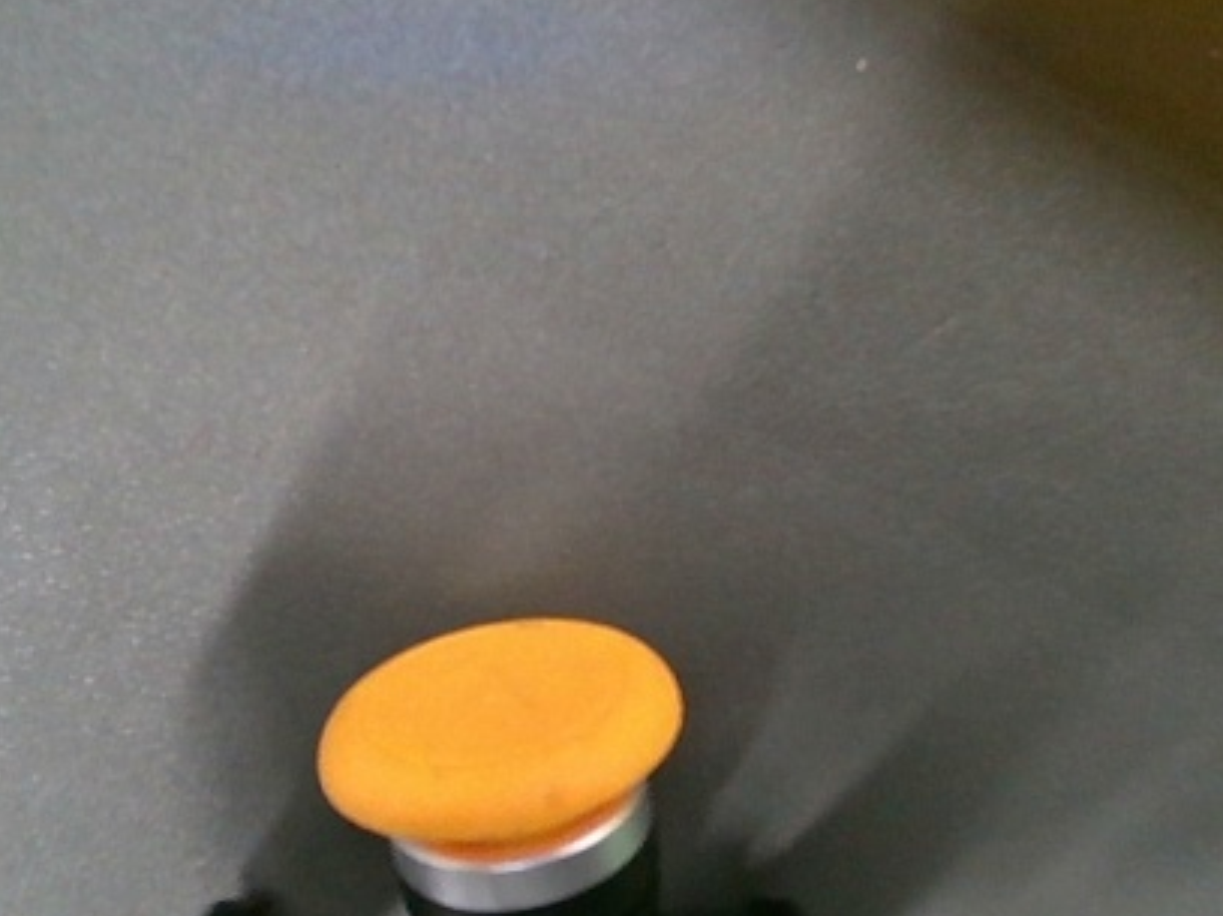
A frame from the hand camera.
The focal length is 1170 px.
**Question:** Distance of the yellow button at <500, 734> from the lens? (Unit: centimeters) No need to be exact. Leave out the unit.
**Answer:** 12

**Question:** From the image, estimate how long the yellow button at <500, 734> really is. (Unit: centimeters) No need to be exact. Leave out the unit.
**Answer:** 4

